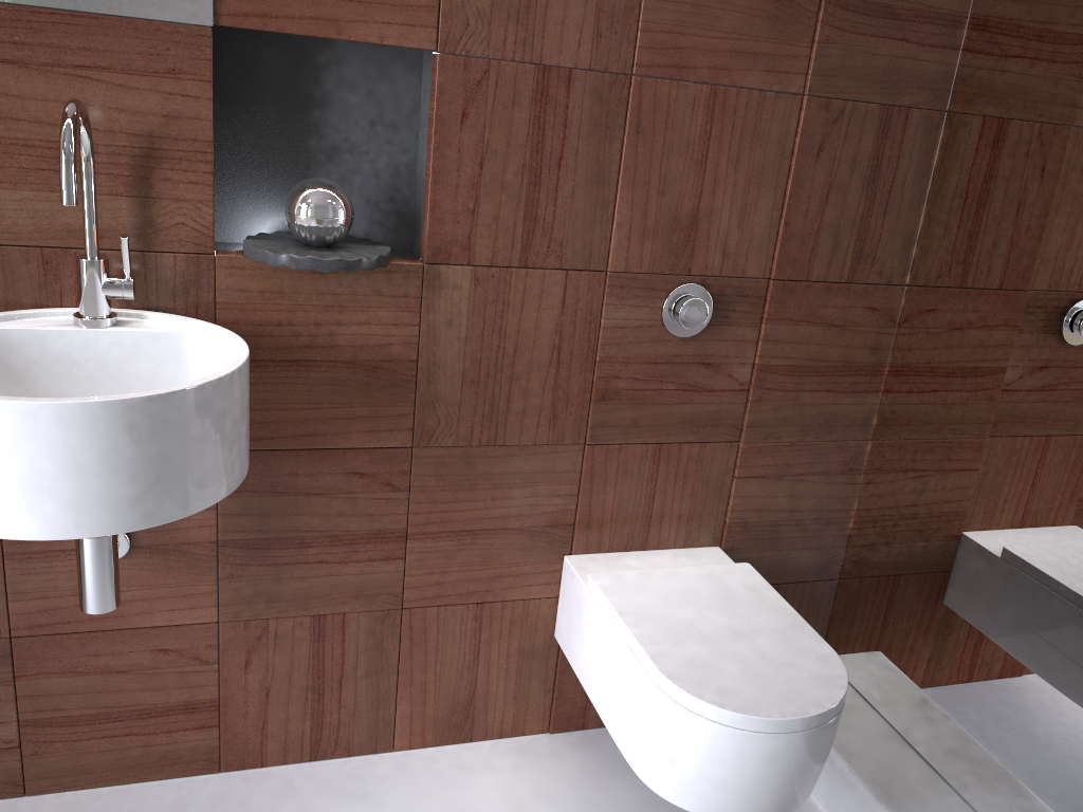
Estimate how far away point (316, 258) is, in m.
1.435
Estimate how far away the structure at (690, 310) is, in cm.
165.1
